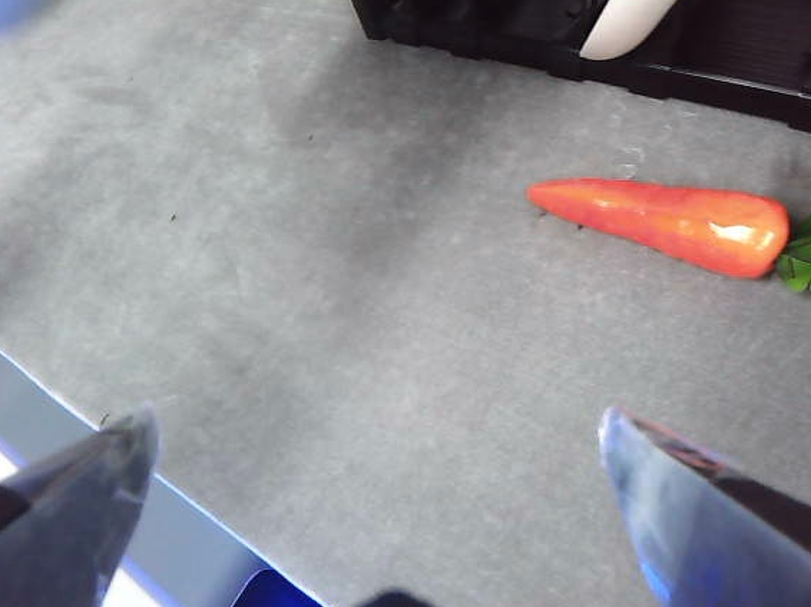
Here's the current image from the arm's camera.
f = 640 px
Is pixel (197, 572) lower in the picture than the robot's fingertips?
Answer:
Yes.
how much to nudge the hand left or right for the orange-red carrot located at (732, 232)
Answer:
Right: 17.0 cm.
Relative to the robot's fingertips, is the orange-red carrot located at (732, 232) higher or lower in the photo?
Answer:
Higher.
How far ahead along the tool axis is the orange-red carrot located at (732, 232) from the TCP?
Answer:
About 19.3 cm.
